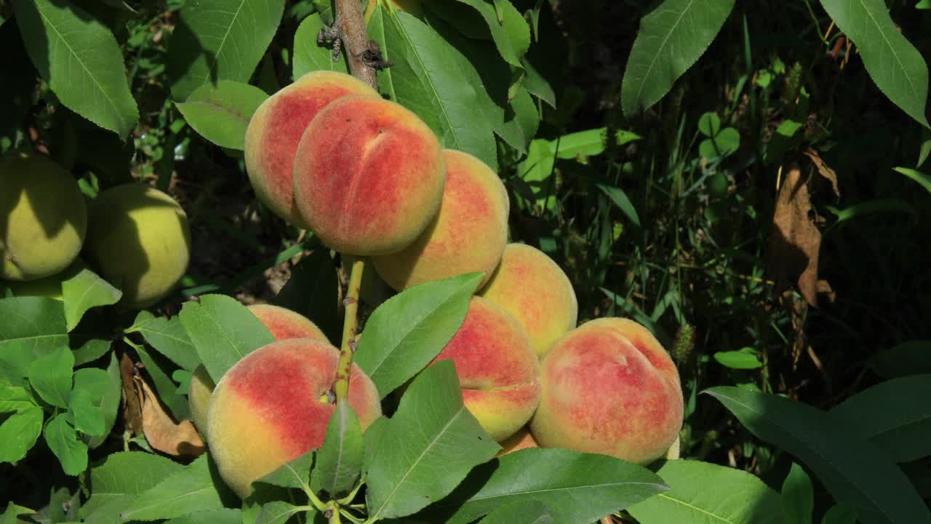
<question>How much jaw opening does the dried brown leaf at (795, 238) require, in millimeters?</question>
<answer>30 mm</answer>
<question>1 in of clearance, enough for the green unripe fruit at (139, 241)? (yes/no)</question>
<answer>No</answer>
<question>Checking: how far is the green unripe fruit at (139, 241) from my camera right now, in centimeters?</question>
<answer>70.0 cm</answer>
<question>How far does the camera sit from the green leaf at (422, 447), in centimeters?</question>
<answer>51.1 cm</answer>
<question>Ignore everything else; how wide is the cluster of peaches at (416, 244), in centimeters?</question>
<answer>20.3 cm</answer>
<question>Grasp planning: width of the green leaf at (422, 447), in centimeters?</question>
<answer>3.8 cm</answer>
